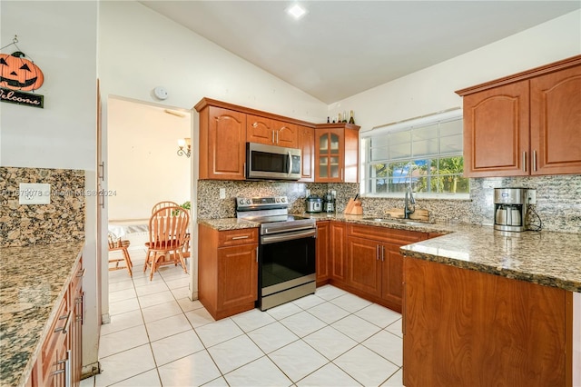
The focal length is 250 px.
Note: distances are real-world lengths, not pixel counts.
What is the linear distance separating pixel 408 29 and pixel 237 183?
2.32 meters

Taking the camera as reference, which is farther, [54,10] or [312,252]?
[312,252]

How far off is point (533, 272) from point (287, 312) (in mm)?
2000

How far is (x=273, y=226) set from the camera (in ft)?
8.46

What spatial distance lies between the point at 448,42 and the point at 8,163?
3.41 m

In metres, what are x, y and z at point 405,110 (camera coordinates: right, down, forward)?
(1.37, -0.99, 3.03)

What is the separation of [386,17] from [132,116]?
470cm

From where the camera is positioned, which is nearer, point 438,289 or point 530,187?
point 438,289

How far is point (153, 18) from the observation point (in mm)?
2584

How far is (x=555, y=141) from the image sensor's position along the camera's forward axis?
1.75 metres

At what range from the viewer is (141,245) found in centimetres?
468

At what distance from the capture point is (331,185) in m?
3.88

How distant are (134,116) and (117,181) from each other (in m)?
1.29

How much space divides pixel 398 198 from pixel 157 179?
4674 mm

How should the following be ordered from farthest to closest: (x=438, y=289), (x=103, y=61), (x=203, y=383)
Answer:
(x=103, y=61), (x=203, y=383), (x=438, y=289)

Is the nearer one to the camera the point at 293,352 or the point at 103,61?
the point at 293,352

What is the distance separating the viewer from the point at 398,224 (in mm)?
2408

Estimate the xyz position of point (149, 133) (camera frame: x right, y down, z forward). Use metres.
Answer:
(-2.88, -1.23, 5.16)

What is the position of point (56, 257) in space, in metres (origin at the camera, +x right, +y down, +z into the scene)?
(-1.10, 0.30, 1.19)

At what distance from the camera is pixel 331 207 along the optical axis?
146 inches

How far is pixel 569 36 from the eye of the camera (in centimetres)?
196

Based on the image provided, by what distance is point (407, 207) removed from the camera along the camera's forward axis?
286 centimetres

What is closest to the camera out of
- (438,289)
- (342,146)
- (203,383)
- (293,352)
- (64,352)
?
(64,352)
